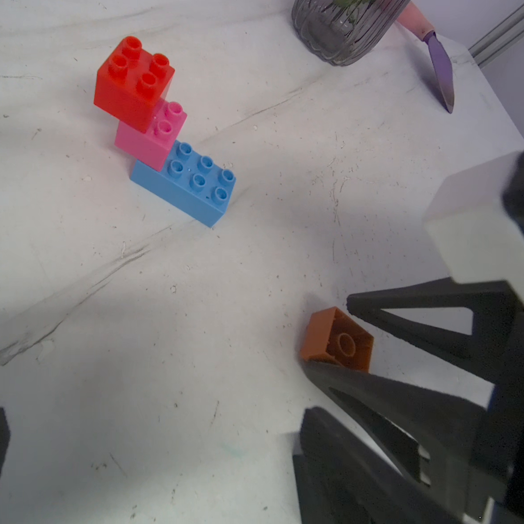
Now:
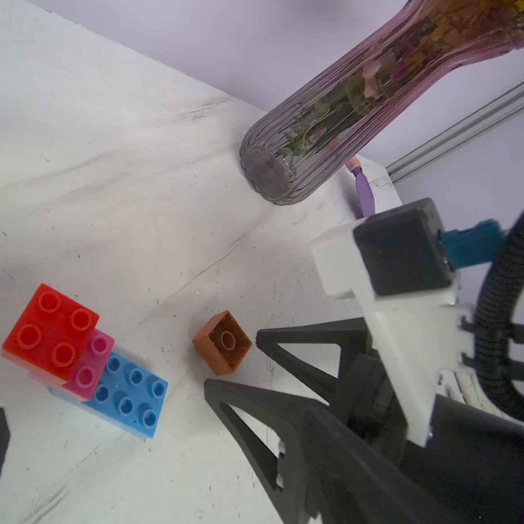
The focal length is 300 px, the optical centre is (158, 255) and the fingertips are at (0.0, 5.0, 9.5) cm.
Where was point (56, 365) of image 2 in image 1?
[143, 85]
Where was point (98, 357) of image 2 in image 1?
[174, 117]
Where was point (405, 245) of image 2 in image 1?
out of view
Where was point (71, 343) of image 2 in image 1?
[154, 74]
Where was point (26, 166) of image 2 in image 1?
[88, 11]
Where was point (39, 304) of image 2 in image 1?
[126, 44]
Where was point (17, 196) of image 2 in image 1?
[82, 33]
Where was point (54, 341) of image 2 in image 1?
[140, 69]
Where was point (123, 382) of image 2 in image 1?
[195, 166]
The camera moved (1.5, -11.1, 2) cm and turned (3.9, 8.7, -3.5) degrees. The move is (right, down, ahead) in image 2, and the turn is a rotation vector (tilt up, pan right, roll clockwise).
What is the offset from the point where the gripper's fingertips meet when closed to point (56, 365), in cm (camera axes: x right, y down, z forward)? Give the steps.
Same point in image 1: (143, 85)
Lens distortion: small
Corrected for the turn = (143, 85) rotated by (-3.9, -8.7, 3.5) degrees = (108, 107)
Parallax in y = 107 - 365 = -258 px
Pixels from centre = 107 - 255 = -148 px
Depth = (focal length * move down - pixels from centre * move ahead) / parallax = (300 * (-11.1) - (-148) * 2) / (-258) = (-3330 - (-296)) / (-258) = -3034 / (-258) = 11.8 cm
Right of the camera ~ -4.0 cm
Down from the camera ~ 4.0 cm
Offset = (right, down, depth) - fingertips = (-4.0, 4.0, 11.8) - (0.0, 5.0, 9.5) = (-4.0, -1.0, 2.3) cm
Between the fingers? no
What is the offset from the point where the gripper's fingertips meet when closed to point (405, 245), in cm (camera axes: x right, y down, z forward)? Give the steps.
Same point in image 1: out of view, so can't triangulate
Estimated depth ~ 11.9 cm
Right of the camera = (x - centre x) * depth / focal length = (405 - 158) * 11.9 / 300 = 9.8 cm
Down from the camera = (y - centre y) * depth / focal length = (245 - 255) * 11.9 / 300 = -0.4 cm
Offset = (right, down, depth) - fingertips = (9.8, -0.4, 11.9) - (0.0, 5.0, 9.5) = (9.8, -5.4, 2.4) cm
Between the fingers? no
